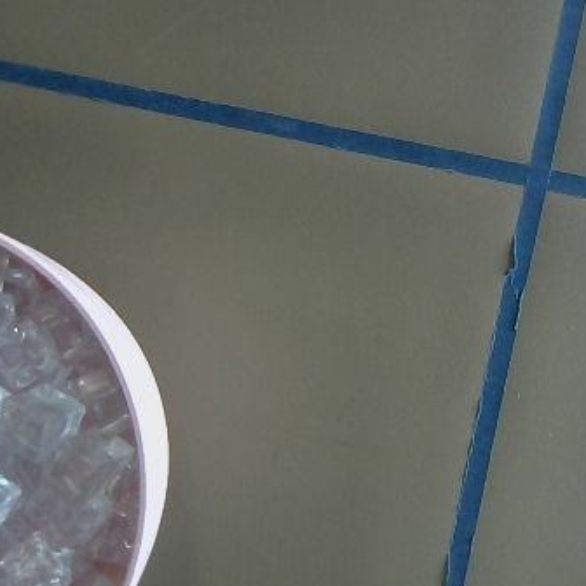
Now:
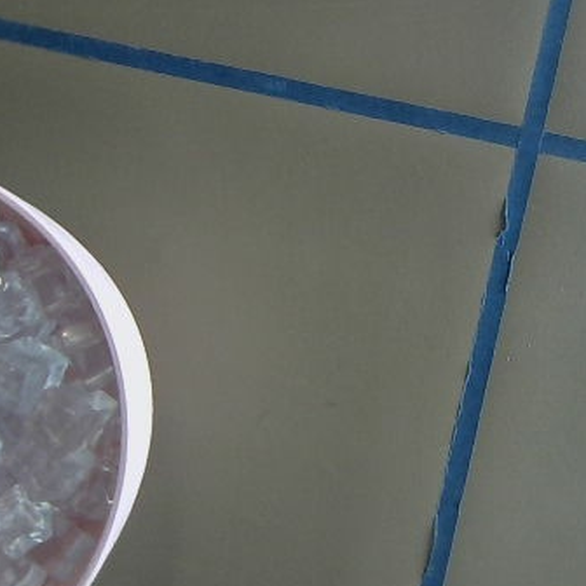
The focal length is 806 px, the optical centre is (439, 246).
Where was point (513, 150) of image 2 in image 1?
[522, 189]
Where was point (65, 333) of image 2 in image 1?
[82, 382]
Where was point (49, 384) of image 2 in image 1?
[67, 432]
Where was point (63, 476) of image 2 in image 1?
[82, 522]
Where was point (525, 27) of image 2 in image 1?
[532, 66]
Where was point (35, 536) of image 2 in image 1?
[55, 582]
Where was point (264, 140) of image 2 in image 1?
[274, 181]
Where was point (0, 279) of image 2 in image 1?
[17, 329]
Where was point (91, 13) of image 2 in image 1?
[102, 56]
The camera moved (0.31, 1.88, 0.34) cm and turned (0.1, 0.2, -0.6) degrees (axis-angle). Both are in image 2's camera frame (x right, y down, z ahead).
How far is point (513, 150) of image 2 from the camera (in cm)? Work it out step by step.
Same point in image 1: (522, 189)
Lens distortion: small
Corrected for the turn = (522, 189) rotated by (-0.1, -0.2, 0.6) degrees = (520, 191)
Disparity in y = 191 - 150 = 41 px
Pixels from centre = 191 - 246 = -55 px
Depth = (focal length * move down - pixels from centre * move ahead) / disparity = (806 * 1.88 - (-55) * 0.34) / 41 = (1515.28 - (-18.7)) / 41 = 1533.98 / 41 = 37.4 cm
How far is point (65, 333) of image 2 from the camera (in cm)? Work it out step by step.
Same point in image 1: (82, 382)
Lens distortion: small
Corrected for the turn = (82, 382) rotated by (-0.1, -0.2, 0.6) degrees = (77, 380)
Disparity in y = 380 - 333 = 47 px
Pixels from centre = 380 - 246 = 134 px
Depth = (focal length * move down - pixels from centre * move ahead) / disparity = (806 * 1.88 - 134 * 0.34) / 47 = (1515.28 - 45.56) / 47 = 1469.72 / 47 = 31.3 cm
